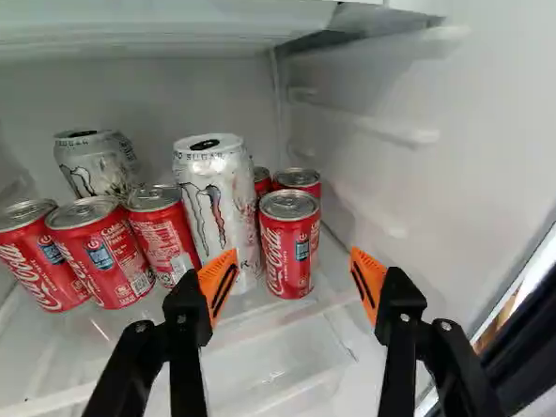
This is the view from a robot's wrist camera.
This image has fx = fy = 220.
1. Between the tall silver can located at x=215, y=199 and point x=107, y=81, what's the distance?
11.2 in
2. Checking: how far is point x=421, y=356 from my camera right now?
4.0 in
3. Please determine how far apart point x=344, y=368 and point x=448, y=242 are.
11.0 in
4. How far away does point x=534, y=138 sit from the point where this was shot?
3.9 in
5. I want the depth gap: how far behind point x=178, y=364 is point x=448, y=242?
2.3 in
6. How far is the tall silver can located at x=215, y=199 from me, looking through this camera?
7.2 in
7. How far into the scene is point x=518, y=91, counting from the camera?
4.0 in
